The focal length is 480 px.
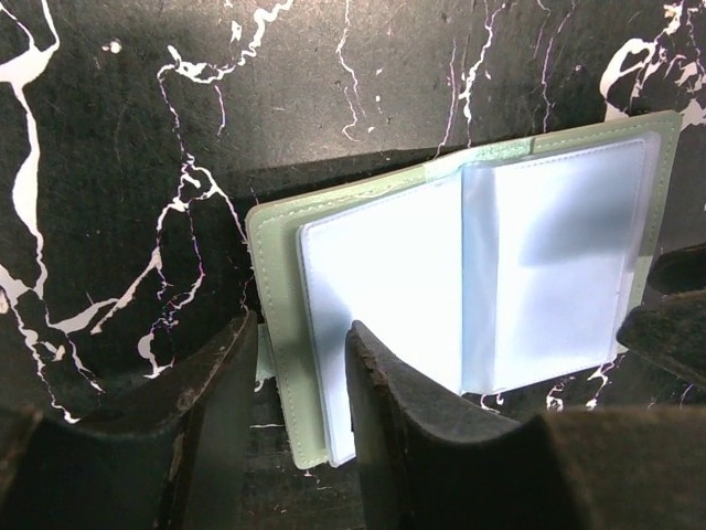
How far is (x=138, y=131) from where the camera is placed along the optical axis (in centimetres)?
12.8

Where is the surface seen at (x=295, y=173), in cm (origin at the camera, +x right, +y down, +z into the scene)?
(-1.8, -2.8, 14.7)

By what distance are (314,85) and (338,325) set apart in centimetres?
7.6

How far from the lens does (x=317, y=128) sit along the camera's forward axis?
0.144 meters

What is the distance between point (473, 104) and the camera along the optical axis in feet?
0.517

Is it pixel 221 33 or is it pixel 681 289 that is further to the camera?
pixel 681 289

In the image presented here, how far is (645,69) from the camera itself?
173 millimetres

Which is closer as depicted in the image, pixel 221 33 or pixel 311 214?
pixel 221 33

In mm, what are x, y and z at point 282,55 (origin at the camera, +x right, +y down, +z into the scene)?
(-20, -59, 133)

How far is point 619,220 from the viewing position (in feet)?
0.597

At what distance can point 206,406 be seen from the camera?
0.250ft

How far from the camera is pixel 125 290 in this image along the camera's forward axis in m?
0.145

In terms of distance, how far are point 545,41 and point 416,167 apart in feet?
0.185

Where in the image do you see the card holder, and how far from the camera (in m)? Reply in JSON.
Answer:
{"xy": [463, 298], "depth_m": 0.181}

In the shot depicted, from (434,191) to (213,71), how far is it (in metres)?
0.077

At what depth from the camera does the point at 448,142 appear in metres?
0.160

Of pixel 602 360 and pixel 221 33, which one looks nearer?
pixel 221 33
